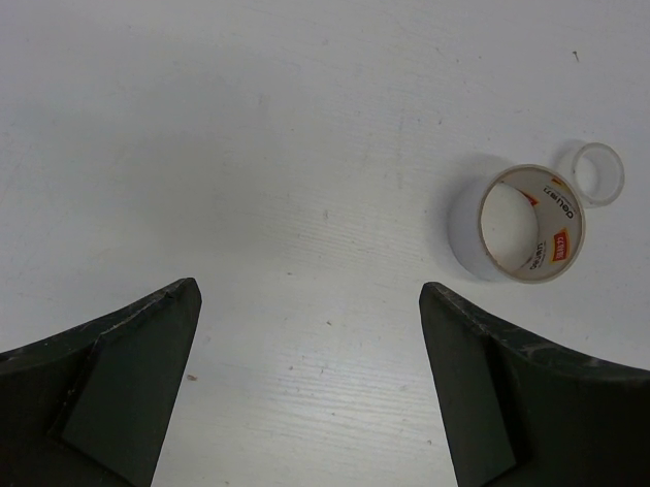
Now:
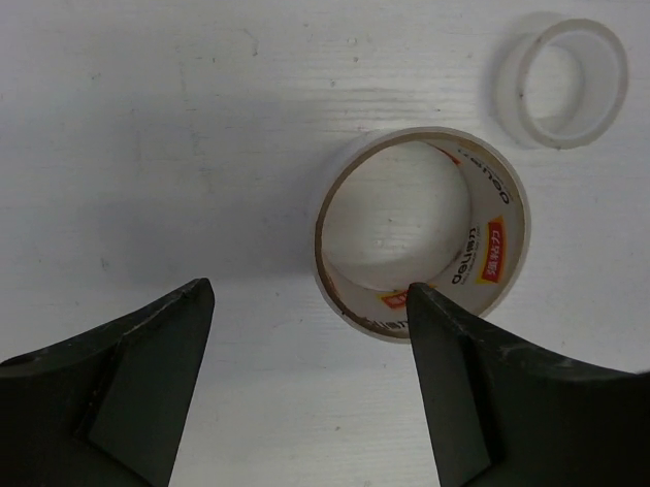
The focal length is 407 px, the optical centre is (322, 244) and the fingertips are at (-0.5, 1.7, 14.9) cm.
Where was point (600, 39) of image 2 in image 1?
[610, 155]
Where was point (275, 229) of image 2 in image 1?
[430, 218]
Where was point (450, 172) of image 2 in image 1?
[529, 210]
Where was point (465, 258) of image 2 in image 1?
[536, 258]
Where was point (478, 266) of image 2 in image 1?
[548, 257]
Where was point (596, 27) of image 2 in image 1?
[608, 149]
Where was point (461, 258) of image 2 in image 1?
[533, 259]
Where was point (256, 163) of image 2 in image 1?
[428, 178]
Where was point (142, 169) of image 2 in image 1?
[366, 165]
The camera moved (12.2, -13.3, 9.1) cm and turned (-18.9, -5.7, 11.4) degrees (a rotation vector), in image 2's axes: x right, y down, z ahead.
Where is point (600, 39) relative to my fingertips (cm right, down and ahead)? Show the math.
Match in image 1: (610, 155)
Lens distortion: small
Corrected for the turn = (610, 155) rotated by (18.9, 5.7, -11.4) degrees = (691, -99)
Disparity in y = -99 − 39 = -138 px
Pixels from centre = -99 − 244 = -343 px
Depth = (focal length × move down − pixels from centre × move ahead) / disparity = (407 × (-13.3) − (-343) × 9.1) / (-138) = (-5413.1 − (-3121.3)) / (-138) = -2291.8 / (-138) = 16.6 cm
Right of the camera ≈ 11.5 cm
Down from the camera ≈ -8.5 cm
From the fingertips = (right, down, depth) − fingertips = (11.5, -8.5, 16.6) − (-0.5, 1.7, 14.9) = (12.0, -10.2, 1.7) cm
Would closing now pinch that exact spot? no
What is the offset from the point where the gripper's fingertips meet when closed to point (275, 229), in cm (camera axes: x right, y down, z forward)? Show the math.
Match in image 1: (430, 218)
Lens distortion: small
Corrected for the turn = (430, 218) rotated by (18.9, 5.7, -11.4) degrees = (464, 43)
Disparity in x = 464 − 275 = 189 px
Pixels from centre = 464 − 322 = 142 px
Depth = (focal length × move right − pixels from centre × move ahead) / disparity = (407 × 12.2 − 142 × 9.1) / 189 = (4965.4 − 1292.2) / 189 = 3673.2 / 189 = 19.4 cm
Right of the camera = (x − centre x) × depth / focal length = (275 − 322) × 19.4 / 407 = -2.2 cm
Down from the camera = (y − centre y) × depth / focal length = (229 − 244) × 19.4 / 407 = -0.7 cm
From the fingertips = (right, down, depth) − fingertips = (-2.2, -0.7, 19.4) − (-0.5, 1.7, 14.9) = (-1.7, -2.4, 4.5) cm
Would closing now pinch that exact spot? no
